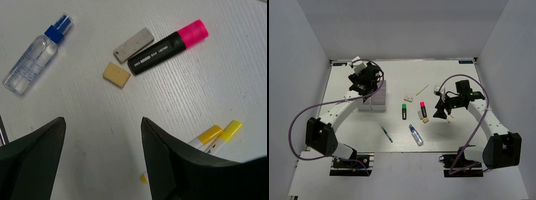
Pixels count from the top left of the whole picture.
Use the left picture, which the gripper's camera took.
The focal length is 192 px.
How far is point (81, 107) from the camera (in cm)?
27.4
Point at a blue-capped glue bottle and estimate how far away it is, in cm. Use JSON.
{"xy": [33, 63], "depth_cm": 26.1}
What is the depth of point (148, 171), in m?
0.128
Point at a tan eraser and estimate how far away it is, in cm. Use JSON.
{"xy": [116, 75], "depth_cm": 25.6}
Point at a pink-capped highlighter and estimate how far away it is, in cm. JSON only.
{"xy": [169, 47], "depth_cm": 24.4}
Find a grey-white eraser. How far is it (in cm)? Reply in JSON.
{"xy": [134, 44], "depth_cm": 25.4}
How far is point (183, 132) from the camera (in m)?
0.253
